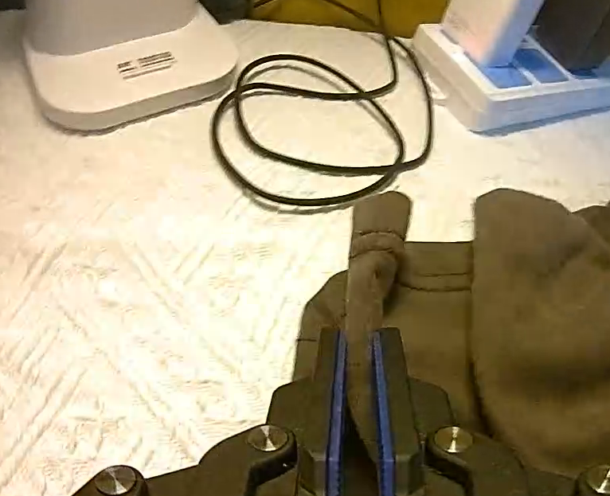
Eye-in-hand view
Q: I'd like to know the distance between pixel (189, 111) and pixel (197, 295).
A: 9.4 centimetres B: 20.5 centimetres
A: A: 9.4 centimetres
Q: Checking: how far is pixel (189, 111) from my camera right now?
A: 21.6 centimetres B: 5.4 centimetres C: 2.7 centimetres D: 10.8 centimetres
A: A: 21.6 centimetres
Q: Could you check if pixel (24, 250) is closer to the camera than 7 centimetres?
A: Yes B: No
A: B: No
